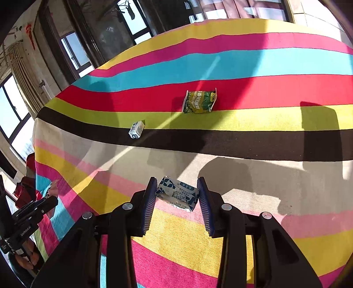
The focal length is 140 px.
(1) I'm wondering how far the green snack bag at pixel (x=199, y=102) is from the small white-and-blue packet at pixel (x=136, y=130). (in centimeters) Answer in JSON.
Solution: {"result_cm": 12.2}
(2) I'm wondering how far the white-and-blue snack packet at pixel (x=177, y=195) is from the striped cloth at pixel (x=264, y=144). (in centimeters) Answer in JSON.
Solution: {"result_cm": 12.2}
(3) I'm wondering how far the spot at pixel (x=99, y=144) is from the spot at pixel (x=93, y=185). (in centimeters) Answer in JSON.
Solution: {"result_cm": 12.2}
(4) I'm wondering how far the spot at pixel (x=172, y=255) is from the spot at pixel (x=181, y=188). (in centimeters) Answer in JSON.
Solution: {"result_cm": 6.8}
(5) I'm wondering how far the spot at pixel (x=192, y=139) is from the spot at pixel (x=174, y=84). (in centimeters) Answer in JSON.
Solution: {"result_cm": 14.6}
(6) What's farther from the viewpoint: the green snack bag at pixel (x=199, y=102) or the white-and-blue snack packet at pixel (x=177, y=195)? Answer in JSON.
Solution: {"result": "green snack bag"}
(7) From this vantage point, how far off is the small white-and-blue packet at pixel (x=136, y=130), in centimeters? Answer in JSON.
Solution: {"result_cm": 24.1}
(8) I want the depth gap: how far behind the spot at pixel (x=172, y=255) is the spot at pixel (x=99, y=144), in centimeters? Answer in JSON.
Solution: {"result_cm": 18.7}
